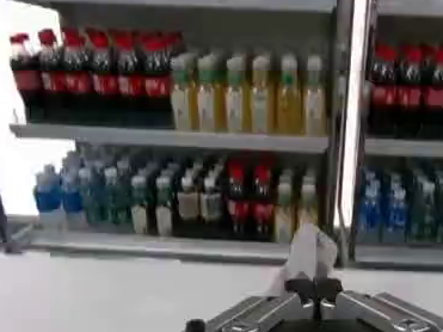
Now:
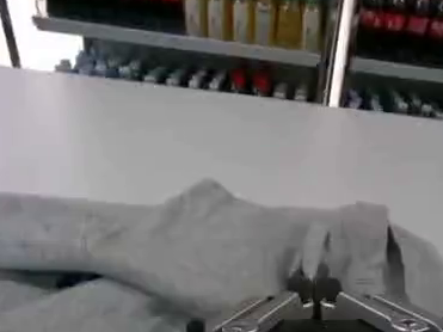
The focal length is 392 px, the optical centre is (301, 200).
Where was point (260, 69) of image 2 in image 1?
[262, 157]
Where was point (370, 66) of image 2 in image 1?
[387, 145]
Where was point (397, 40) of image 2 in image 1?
[414, 116]
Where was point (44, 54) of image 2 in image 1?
[42, 150]
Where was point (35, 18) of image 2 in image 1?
[12, 126]
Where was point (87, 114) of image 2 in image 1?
out of view
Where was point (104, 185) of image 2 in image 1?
out of view
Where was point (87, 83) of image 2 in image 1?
out of view
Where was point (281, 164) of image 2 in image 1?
out of view
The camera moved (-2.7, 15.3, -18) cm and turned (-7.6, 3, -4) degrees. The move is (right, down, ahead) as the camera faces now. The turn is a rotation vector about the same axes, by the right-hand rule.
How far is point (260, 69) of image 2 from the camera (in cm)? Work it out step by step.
In image 1: (262, 157)
Lens distortion: small
With the camera's turn undone = (262, 157) rotated by (7.6, -3, 4) degrees = (245, 99)
Disparity in y = 99 - 69 = 30 px
Pixels from centre = 99 - 200 = -101 px
Depth = (focal length * move down - pixels from centre * move ahead) / disparity = (392 * 15.3 - (-101) * (-18)) / 30 = (5997.6 - 1818) / 30 = 4179.6 / 30 = 139.3 cm
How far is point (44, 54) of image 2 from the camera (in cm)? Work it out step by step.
In image 1: (42, 150)
Lens distortion: small
With the camera's turn undone = (42, 150) rotated by (7.6, -3, 4) degrees = (9, 73)
Disparity in x = 9 - 44 = -35 px
Pixels from centre = 9 - 301 = -292 px
Depth = (focal length * move right - pixels from centre * move ahead) / disparity = (392 * (-2.7) - (-292) * (-18)) / (-35) = (-1058.4 - 5256) / (-35) = -6314.4 / (-35) = 180.4 cm
